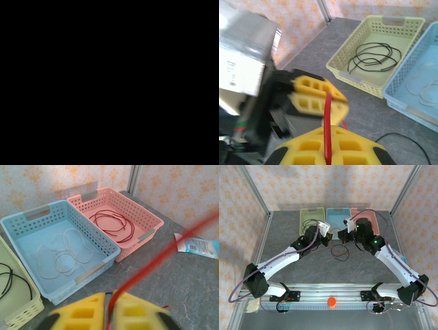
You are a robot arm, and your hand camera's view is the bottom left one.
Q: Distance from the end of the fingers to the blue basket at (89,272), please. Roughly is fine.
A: Close to 0.21 meters.
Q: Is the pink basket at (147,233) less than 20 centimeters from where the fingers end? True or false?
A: false
